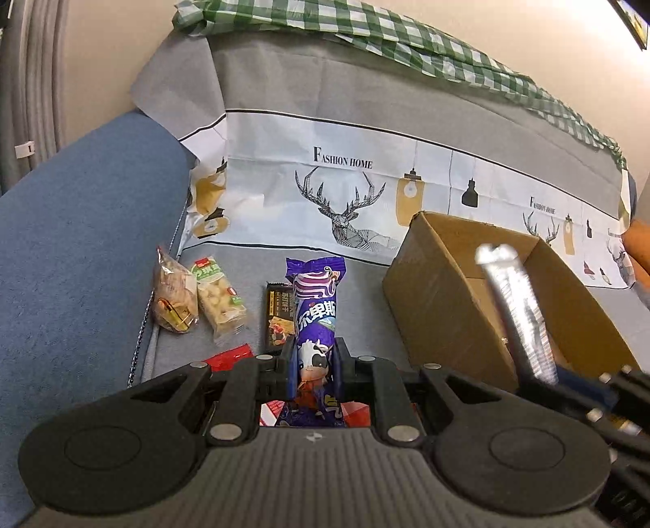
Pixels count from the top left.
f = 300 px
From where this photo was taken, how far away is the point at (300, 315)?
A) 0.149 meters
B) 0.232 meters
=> A) 0.149 meters
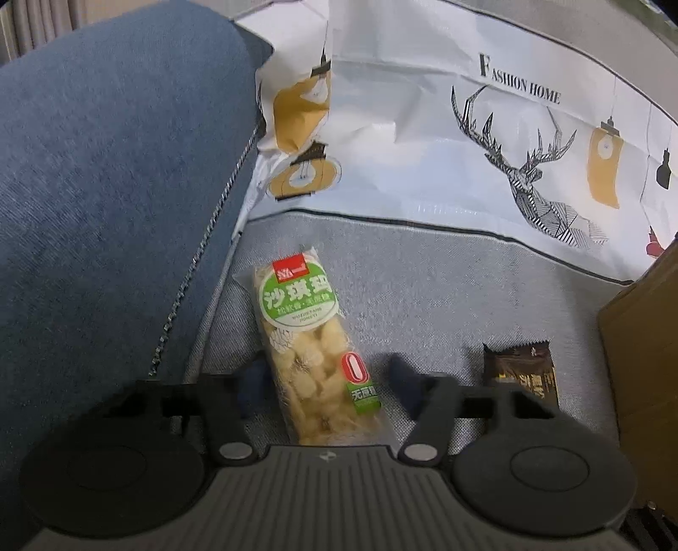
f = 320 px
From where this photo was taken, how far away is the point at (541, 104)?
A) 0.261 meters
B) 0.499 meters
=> A) 0.261 meters
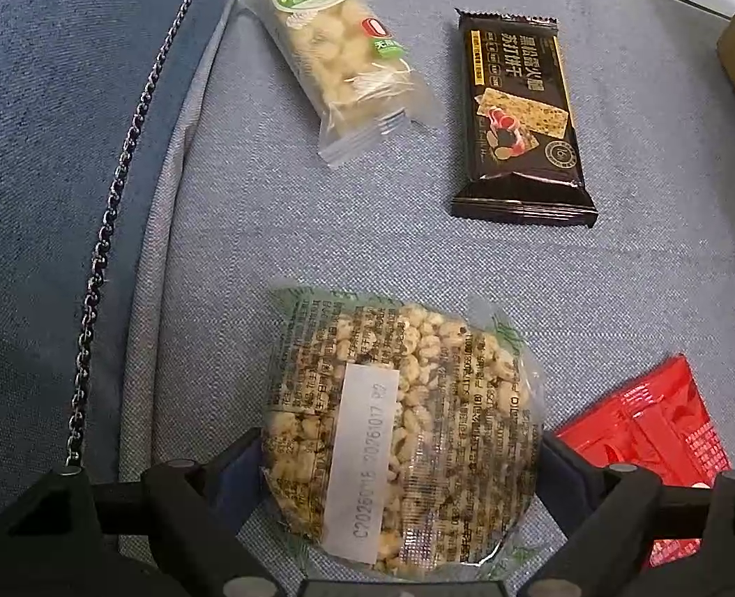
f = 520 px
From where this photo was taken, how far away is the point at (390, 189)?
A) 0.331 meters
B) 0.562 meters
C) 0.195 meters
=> C) 0.195 meters
